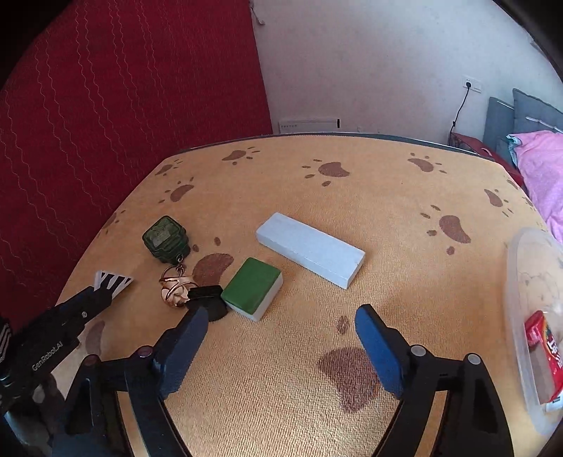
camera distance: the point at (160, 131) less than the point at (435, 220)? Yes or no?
no
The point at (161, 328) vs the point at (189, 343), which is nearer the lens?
The point at (189, 343) sits closer.
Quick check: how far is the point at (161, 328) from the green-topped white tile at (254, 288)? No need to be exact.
Around 0.09 meters, point to point.
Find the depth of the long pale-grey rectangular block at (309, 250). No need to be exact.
About 0.17 meters from the camera.
